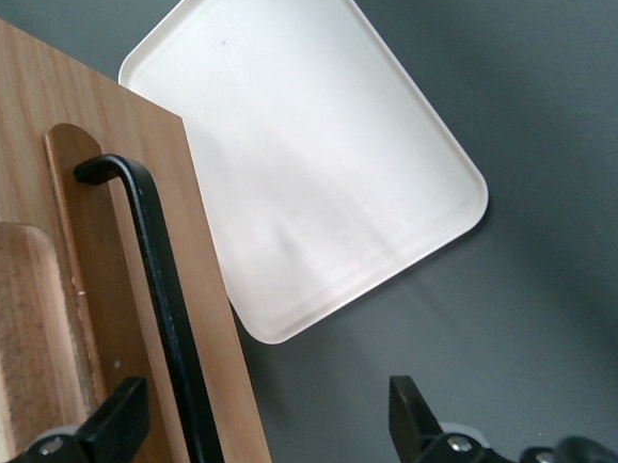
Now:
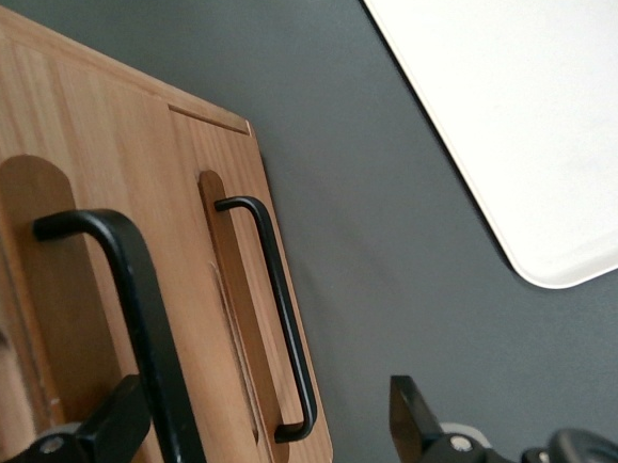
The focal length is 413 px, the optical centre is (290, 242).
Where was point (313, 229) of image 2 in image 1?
hidden
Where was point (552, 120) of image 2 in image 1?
[265, 213]
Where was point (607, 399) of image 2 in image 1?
[329, 437]
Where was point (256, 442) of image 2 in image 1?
out of view
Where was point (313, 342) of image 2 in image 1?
hidden
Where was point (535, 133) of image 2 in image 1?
[256, 224]
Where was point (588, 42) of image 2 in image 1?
[281, 157]
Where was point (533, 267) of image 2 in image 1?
[265, 327]
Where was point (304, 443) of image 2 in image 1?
out of view
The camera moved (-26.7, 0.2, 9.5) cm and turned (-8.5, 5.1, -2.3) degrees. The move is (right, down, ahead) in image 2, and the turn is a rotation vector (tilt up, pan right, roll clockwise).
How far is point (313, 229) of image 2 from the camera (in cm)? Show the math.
In image 1: hidden, so can't triangulate
Estimated depth ≈ 38.8 cm
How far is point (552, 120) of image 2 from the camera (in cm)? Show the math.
In image 1: (265, 213)
Lens distortion: small
Without the rotation = (265, 213) rotated by (8.5, -5.1, 2.3) degrees = (229, 148)
Shift in x = 229 - 552 = -323 px
Pixels from centre = 229 - 290 = -61 px
Depth = (focal length * move right - pixels from centre * move ahead) / shift = (413 * (-26.7) - (-61) * 9.5) / (-323) = (-11027.1 - (-579.5)) / (-323) = -10447.6 / (-323) = 32.3 cm
